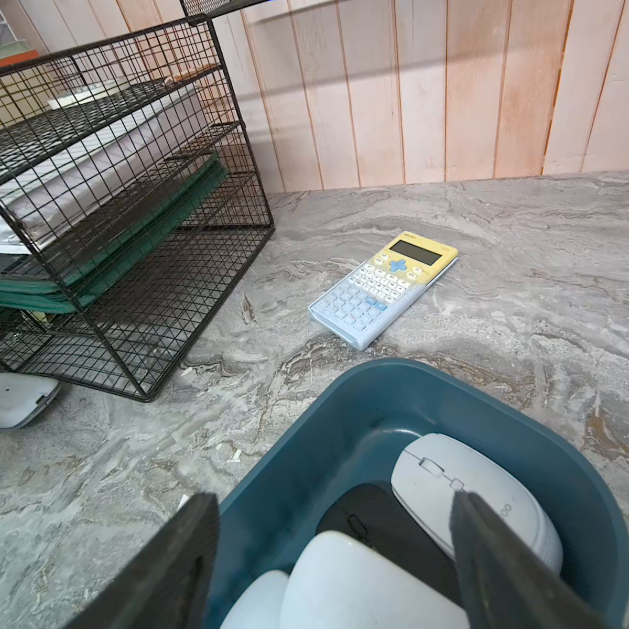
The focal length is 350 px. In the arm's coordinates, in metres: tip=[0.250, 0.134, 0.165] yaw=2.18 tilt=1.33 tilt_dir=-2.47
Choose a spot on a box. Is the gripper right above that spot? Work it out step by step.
Box: at (291, 453)
Going straight down, the gripper lands at: (389, 611)
Offset right in the image ~ -0.053 m
Offset up in the image ~ 0.074 m
Image right, in the arm's axes = (cos(yaw), sin(yaw)) = (cos(2.18), sin(2.18)) = (-0.572, 0.820)
Image up, in the arm's axes = (-sin(yaw), cos(yaw)) = (-0.820, -0.572)
Move = offset right * image right + offset up * image up = -0.053 * (-0.572, 0.820) + 0.074 * (-0.820, -0.572) = (-0.030, -0.086) m
New position = tip + move = (0.250, 0.134) + (-0.030, -0.086) = (0.220, 0.048) m
Distance to move = sqrt((-0.030)**2 + (-0.086)**2) = 0.091 m
Lined up (within 0.02 m)? 0.091 >= 0.02, so no
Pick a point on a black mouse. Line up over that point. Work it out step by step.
Black mouse: at (364, 517)
Going straight down, the gripper lands at: (389, 611)
Offset right in the image ~ -0.014 m
Offset up in the image ~ 0.048 m
Image right, in the arm's axes = (cos(yaw), sin(yaw)) = (cos(2.18), sin(2.18)) = (-0.572, 0.820)
Image up, in the arm's axes = (-sin(yaw), cos(yaw)) = (-0.820, -0.572)
Move = offset right * image right + offset up * image up = -0.014 * (-0.572, 0.820) + 0.048 * (-0.820, -0.572) = (-0.031, -0.039) m
New position = tip + move = (0.250, 0.134) + (-0.031, -0.039) = (0.219, 0.095) m
Distance to move = sqrt((-0.031)**2 + (-0.039)**2) = 0.050 m
Lined up before the move (within 0.02 m)? 0.050 >= 0.02, so no
